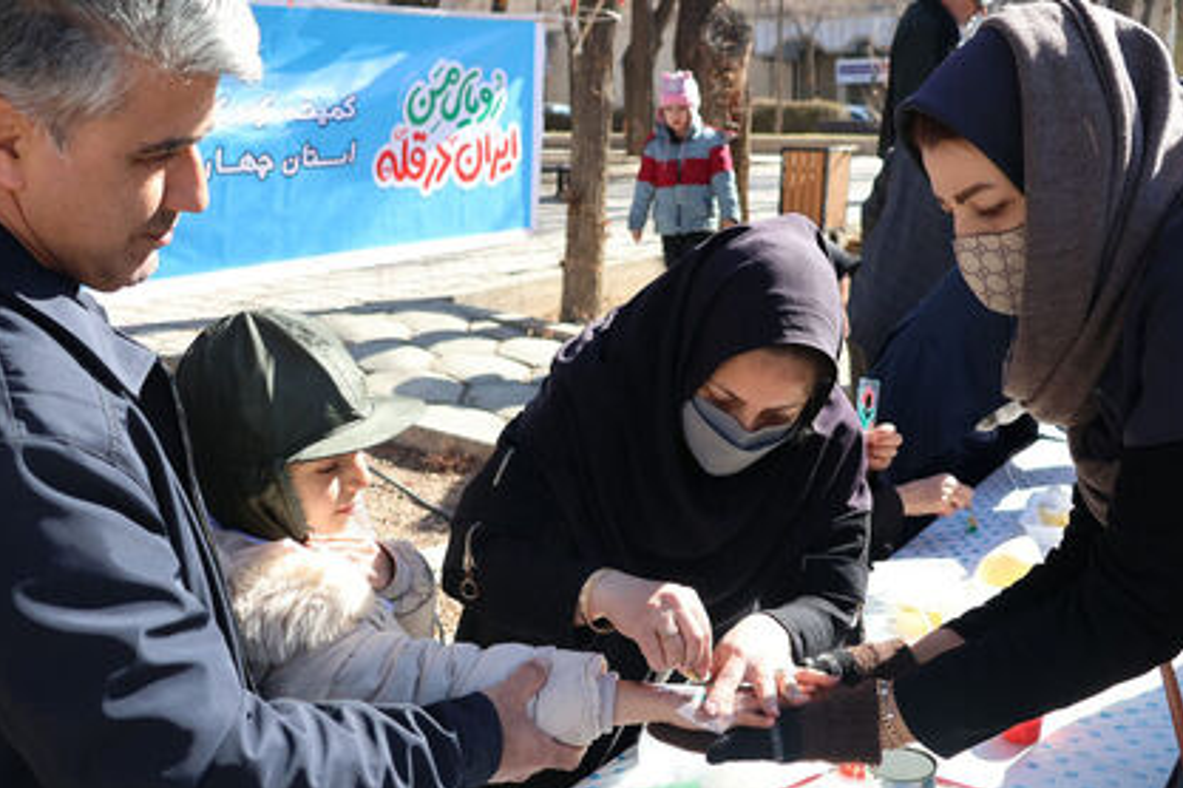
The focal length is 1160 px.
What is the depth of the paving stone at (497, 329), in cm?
797.5
